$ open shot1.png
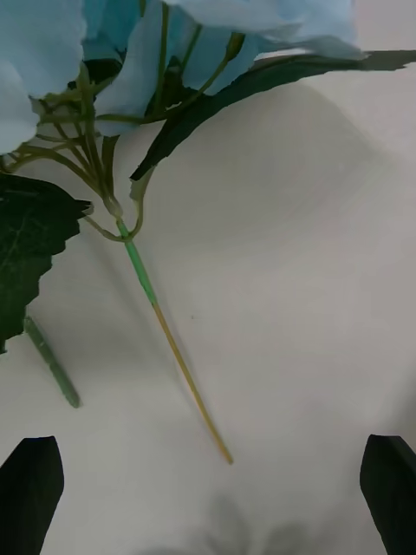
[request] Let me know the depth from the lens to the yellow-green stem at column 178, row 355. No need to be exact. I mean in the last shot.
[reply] From where the picture was taken, the yellow-green stem at column 178, row 355 is about 19 centimeters away.
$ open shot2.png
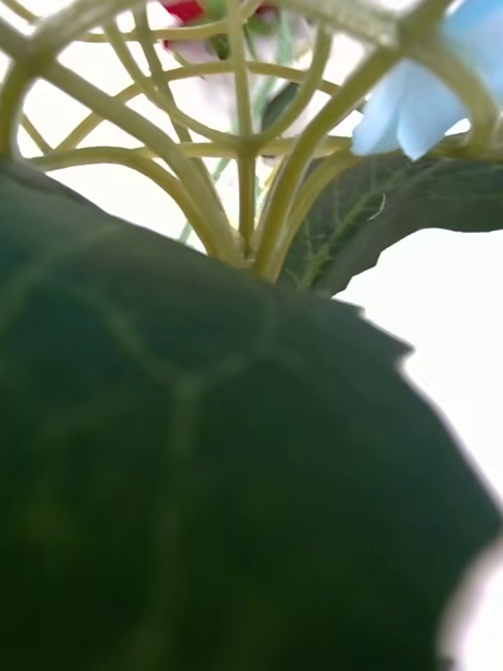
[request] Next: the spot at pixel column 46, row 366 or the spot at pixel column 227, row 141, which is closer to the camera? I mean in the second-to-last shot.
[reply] Checking the spot at pixel column 46, row 366 against the spot at pixel column 227, row 141, the one with less depth is the spot at pixel column 227, row 141.
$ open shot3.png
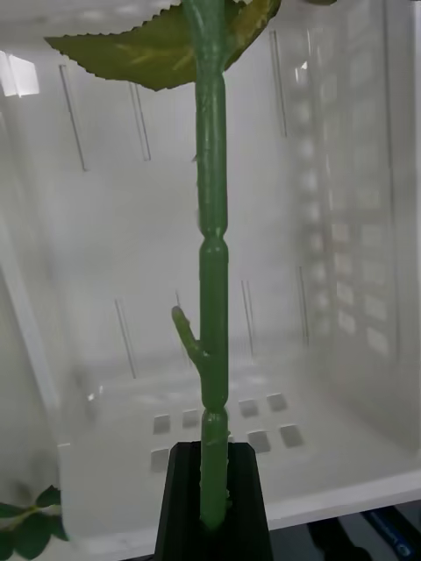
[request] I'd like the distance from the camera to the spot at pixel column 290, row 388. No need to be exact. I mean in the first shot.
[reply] The distance from the camera to the spot at pixel column 290, row 388 comes out to 20 centimeters.
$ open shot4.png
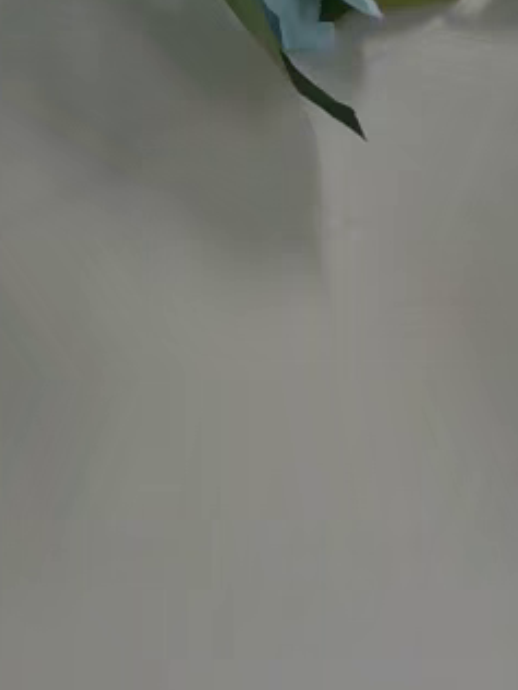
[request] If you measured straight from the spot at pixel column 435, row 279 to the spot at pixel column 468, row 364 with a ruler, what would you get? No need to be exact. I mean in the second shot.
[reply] The actual distance between the spot at pixel column 435, row 279 and the spot at pixel column 468, row 364 is close to 6 centimeters.
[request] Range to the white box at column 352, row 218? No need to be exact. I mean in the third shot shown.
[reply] The distance from the camera to the white box at column 352, row 218 is 25 centimeters.
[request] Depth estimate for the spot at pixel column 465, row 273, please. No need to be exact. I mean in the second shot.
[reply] From where the picture was taken, the spot at pixel column 465, row 273 is about 25 centimeters away.
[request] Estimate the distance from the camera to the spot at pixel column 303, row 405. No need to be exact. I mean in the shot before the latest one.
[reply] The spot at pixel column 303, row 405 is at a depth of 28 centimeters.
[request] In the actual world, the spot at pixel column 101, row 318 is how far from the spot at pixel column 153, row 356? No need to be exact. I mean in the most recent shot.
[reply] As the crow flies, the spot at pixel column 101, row 318 to the spot at pixel column 153, row 356 is 2 centimeters.
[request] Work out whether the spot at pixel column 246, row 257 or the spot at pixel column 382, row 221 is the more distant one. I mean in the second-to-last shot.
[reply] Comparing the spot at pixel column 382, row 221 and the spot at pixel column 246, row 257, the more distant object is the spot at pixel column 246, row 257.
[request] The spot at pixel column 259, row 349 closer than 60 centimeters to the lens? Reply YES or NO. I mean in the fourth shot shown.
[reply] YES
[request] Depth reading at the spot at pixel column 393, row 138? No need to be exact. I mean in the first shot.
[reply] Seen from the camera, the spot at pixel column 393, row 138 lies at a depth of 15 centimeters.
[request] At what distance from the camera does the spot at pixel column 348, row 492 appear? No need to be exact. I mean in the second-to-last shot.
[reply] From where the picture was taken, the spot at pixel column 348, row 492 is about 22 centimeters away.
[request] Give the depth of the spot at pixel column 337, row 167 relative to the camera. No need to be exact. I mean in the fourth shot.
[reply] The camera sees the spot at pixel column 337, row 167 at a depth of 28 centimeters.
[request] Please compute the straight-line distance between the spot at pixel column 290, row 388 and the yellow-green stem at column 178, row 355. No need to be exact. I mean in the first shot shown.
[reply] Measured in 3D, the distance from the spot at pixel column 290, row 388 to the yellow-green stem at column 178, row 355 is 7 centimeters.
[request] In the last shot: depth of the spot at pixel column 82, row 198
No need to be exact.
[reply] The spot at pixel column 82, row 198 appears at a camera distance of 29 centimeters.
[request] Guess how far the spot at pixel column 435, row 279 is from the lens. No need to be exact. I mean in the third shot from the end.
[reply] Measured from the camera, the spot at pixel column 435, row 279 is 25 centimeters away.
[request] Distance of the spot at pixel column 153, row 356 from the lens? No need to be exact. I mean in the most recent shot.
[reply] The camera depth at the spot at pixel column 153, row 356 is 27 centimeters.
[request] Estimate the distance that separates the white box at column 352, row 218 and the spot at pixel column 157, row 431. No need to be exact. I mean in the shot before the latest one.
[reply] The white box at column 352, row 218 and the spot at pixel column 157, row 431 sit about 23 centimeters from each other.
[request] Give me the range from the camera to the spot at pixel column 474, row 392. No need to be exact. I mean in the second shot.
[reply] Seen from the camera, the spot at pixel column 474, row 392 lies at a depth of 26 centimeters.
